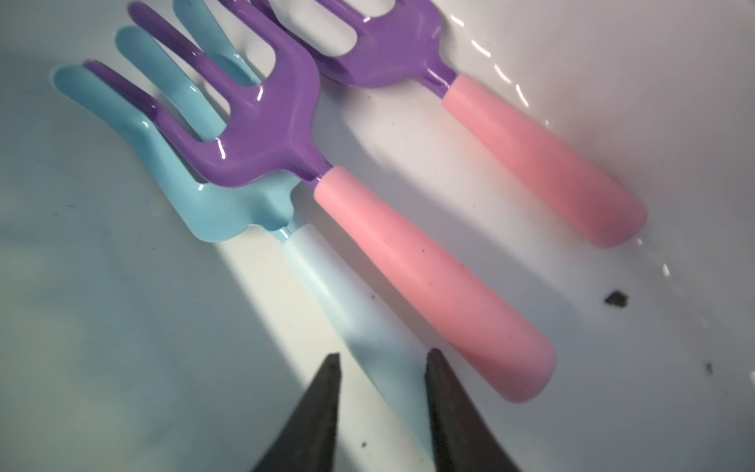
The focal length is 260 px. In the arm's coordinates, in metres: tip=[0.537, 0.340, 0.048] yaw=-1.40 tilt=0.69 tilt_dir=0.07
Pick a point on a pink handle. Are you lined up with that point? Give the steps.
Pink handle: pixel (501, 345)
Going straight down, the gripper lands at: (377, 379)
Error right in the picture: about 0.045 m
Error up in the picture: about 0.012 m
Picture right, in the arm's axes = (cos(yaw), sin(yaw)) = (cos(-1.40), sin(-1.40)) = (0.170, -0.985)
Picture up, in the arm's axes = (-sin(yaw), cos(yaw)) = (0.985, 0.170)
Move = error right * picture right + error up * picture up = 0.045 * (0.170, -0.985) + 0.012 * (0.985, 0.170) = (0.019, -0.042) m
Goal = tip + move = (0.537, 0.340) + (0.019, -0.042) = (0.556, 0.298) m
Distance to move = sqrt(0.019^2 + (-0.042)^2) = 0.046 m
Lined up (within 0.02 m)? 0.046 >= 0.02, so no
